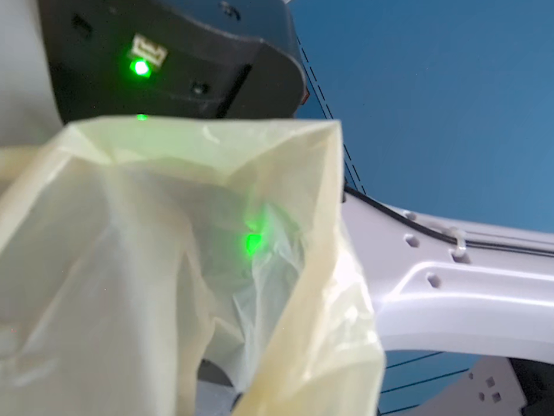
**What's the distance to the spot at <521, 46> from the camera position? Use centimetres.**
Roughly 69.9 cm from the viewpoint.

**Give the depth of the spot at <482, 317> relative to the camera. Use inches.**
The depth is 7.4 in.

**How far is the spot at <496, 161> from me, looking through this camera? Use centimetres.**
Roughly 71.5 cm.

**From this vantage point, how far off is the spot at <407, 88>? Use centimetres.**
I'd estimate 77.3 cm.

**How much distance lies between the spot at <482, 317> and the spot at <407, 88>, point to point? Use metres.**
Just about 0.661 m.

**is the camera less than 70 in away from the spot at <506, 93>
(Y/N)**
Y

